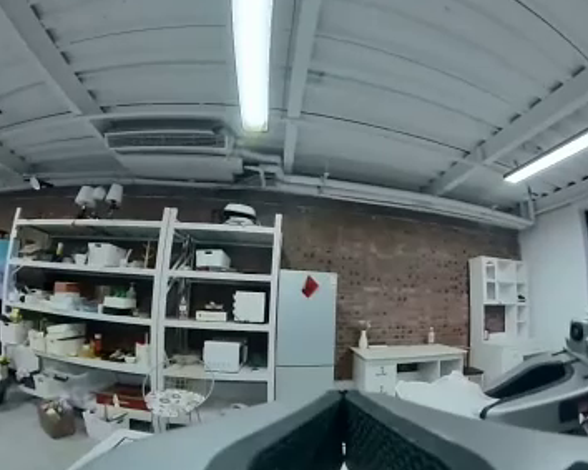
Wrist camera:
Query: Which is more close to camera, the spot at (497,376) or the spot at (148,416)?
Result: The spot at (148,416)
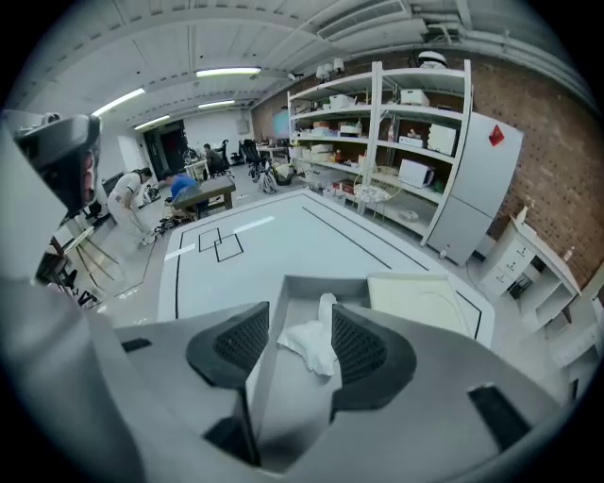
Query: Which is more close to camera, the spot at (226,221) or the spot at (257,170)?
Result: The spot at (226,221)
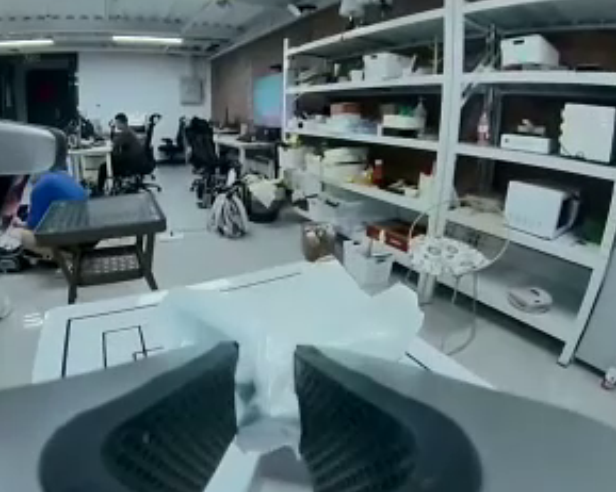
Query: Which is more close to camera, the spot at (461,22) or the spot at (235,260)?
Result: The spot at (461,22)
